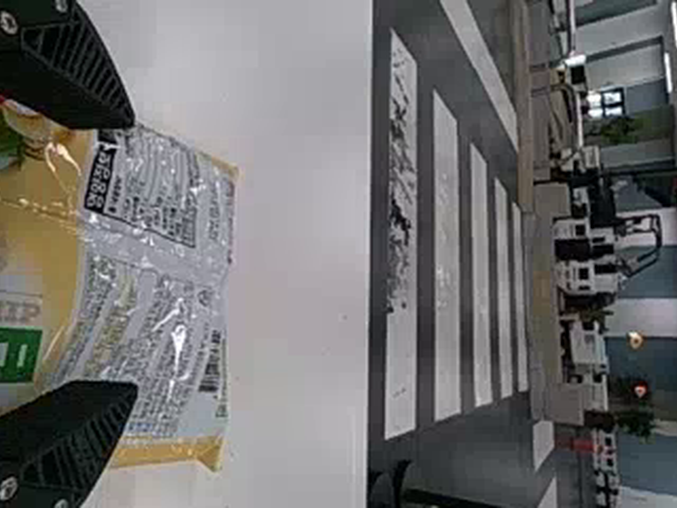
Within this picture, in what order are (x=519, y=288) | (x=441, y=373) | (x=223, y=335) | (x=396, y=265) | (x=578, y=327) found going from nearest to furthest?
(x=223, y=335)
(x=396, y=265)
(x=441, y=373)
(x=519, y=288)
(x=578, y=327)

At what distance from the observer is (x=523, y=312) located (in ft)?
18.983

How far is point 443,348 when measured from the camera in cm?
308.7

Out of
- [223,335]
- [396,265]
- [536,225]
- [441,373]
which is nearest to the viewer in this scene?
[223,335]

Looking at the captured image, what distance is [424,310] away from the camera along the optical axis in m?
2.821

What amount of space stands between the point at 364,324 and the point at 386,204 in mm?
1967

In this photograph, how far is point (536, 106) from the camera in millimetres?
6892

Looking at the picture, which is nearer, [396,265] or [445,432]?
[396,265]

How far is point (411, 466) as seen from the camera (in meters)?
2.468

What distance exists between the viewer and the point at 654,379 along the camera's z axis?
11737mm

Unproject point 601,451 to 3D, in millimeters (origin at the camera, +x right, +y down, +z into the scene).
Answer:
(6445, 4873, 11754)

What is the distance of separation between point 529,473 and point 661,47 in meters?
11.583

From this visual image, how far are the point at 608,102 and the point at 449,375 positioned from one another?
12205 millimetres

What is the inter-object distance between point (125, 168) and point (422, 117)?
9.877ft

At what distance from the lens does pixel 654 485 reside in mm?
11585

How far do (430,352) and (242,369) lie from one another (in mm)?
2660

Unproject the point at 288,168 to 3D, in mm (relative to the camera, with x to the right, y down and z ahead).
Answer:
(-45, -77, 412)

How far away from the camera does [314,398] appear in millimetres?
420

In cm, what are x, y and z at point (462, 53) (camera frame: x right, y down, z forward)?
(105.5, -172.0, 401.5)

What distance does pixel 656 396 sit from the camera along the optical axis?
1169.1 cm

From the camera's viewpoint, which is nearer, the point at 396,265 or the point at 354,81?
the point at 354,81

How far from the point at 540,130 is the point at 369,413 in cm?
629.8

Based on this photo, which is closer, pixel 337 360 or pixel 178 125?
pixel 178 125
